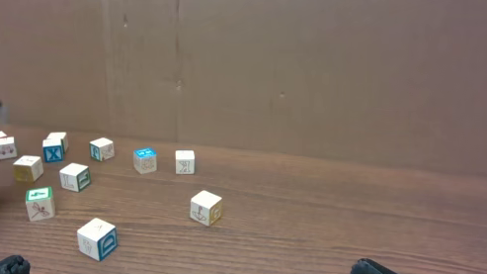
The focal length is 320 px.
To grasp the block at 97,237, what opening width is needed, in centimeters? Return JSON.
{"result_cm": 4.4}
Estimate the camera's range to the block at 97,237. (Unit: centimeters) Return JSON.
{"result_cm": 34.0}
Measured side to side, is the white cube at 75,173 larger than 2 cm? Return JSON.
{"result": true}
